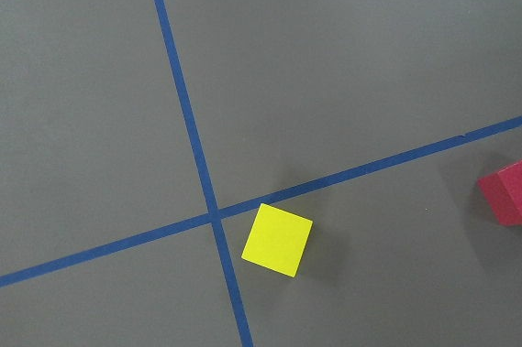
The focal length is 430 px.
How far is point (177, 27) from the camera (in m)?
0.480
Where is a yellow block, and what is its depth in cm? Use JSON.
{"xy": [278, 237], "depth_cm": 38.2}
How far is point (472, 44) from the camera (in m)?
0.472
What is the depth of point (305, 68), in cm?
46.8
